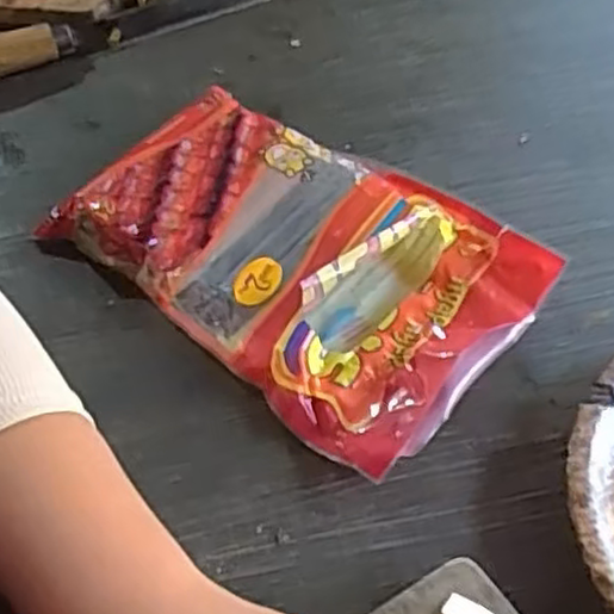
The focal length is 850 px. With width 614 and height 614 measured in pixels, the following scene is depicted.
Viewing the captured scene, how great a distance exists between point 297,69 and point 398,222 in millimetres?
179

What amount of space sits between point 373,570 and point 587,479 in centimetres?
9.3

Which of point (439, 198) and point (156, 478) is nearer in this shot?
point (156, 478)

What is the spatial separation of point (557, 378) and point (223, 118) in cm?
22.7

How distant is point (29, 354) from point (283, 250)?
0.132m

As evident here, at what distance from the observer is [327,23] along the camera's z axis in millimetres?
558

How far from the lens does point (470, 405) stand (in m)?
0.388

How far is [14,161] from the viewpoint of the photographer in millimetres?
507

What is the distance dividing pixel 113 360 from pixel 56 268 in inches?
2.78

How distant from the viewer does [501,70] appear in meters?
0.528

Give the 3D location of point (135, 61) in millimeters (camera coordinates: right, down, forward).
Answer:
(-113, -162, 550)

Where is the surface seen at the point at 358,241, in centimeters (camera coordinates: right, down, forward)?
(2.5, -3.2, 40.8)

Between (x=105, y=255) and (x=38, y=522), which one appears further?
(x=105, y=255)

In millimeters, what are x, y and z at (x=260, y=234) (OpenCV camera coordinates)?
(-24, -37, 429)

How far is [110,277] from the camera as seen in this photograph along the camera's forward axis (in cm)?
44.6

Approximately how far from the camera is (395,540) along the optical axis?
0.361 m

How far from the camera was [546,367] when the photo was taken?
15.81 inches

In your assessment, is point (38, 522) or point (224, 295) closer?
point (38, 522)

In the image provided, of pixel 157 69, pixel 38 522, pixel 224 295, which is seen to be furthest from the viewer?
pixel 157 69

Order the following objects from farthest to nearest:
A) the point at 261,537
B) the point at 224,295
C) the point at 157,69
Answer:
the point at 157,69 > the point at 224,295 > the point at 261,537

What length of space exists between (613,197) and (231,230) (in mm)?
208

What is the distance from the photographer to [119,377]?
16.32 inches

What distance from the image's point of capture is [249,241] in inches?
16.89
